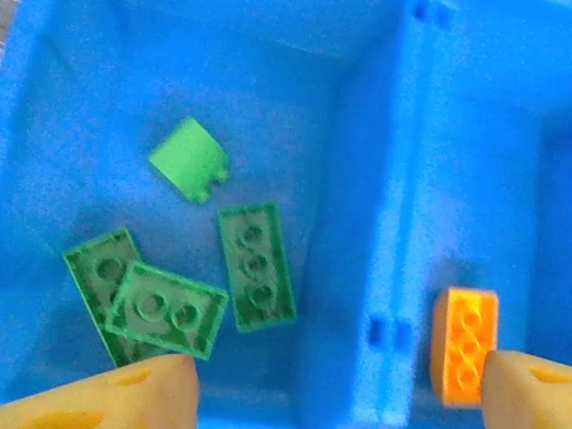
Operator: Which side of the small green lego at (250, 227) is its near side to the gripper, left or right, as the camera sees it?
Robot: right
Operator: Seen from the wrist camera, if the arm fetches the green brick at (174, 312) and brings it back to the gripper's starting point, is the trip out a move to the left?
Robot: yes
